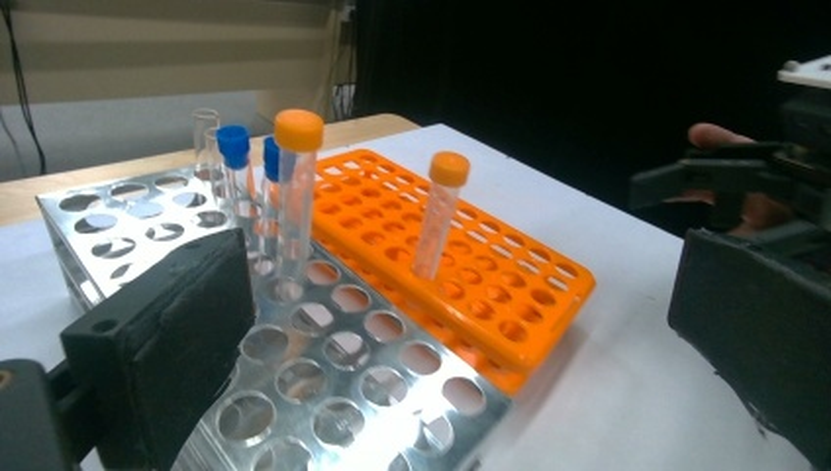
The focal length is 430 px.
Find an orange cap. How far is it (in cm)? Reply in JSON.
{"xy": [298, 124], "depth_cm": 17.8}
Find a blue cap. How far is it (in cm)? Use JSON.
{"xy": [232, 134], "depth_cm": 21.8}
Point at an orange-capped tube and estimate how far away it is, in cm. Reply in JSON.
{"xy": [451, 163], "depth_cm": 22.4}
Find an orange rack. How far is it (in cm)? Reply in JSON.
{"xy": [502, 299], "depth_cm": 27.8}
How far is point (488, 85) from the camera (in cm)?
128.6
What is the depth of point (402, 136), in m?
0.59
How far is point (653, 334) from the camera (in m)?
0.35
